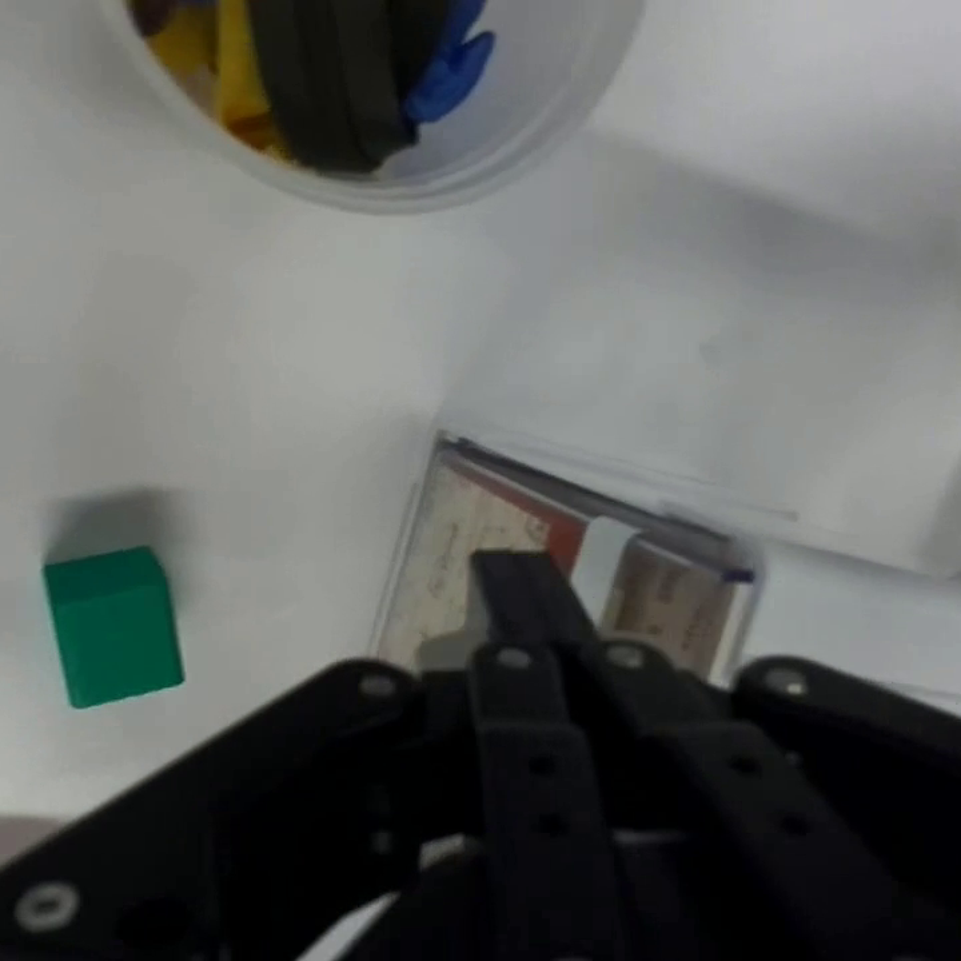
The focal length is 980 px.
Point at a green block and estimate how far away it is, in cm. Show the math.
Position in the image: (107, 589)
Opposite edges: (100, 556), (130, 696)
Span in the image = sqrt((130 - 100)^2 + (696 - 556)^2) = 143 px
Physical span ≈ 3.8 cm
Depth = focal length * physical span / span in the image = 980 * 3.8 / 143 = 26.0 cm
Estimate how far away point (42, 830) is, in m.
0.286
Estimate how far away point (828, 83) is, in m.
0.311
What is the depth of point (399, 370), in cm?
28.7
